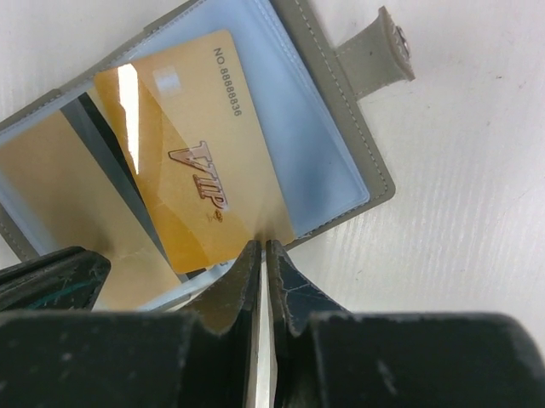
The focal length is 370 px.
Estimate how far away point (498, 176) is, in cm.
15.2
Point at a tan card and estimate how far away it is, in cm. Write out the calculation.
Location: (48, 166)
Opposite edges: (24, 132), (144, 303)
Span in the image = √((144 - 24)² + (303 - 132)²) = 209 px
Real span ≈ 8.7 cm
Distance from the camera = focal length × real span / span in the image = 370 × 8.7 / 209 = 15.4 cm
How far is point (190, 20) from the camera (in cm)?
13.4
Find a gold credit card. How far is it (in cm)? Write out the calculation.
Location: (174, 102)
Opposite edges: (156, 54), (229, 259)
Span in the image = √((229 - 156)² + (259 - 54)²) = 218 px
Real span ≈ 8.5 cm
Distance from the camera = focal length × real span / span in the image = 370 × 8.5 / 218 = 14.4 cm
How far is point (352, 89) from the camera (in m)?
0.146
